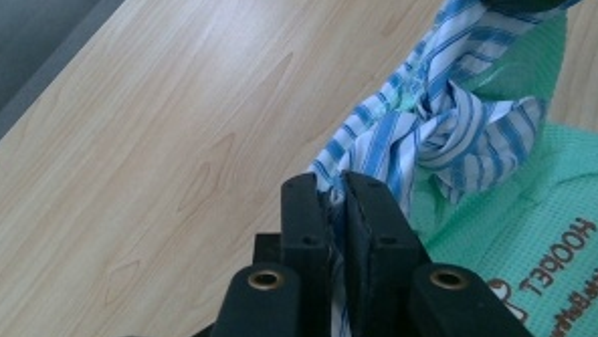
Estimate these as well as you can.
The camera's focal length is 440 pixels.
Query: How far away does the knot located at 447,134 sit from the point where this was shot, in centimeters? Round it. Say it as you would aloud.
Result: Ten centimetres
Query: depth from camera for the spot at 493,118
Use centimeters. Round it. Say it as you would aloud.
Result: Twelve centimetres
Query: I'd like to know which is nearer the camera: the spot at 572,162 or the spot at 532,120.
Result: The spot at 532,120
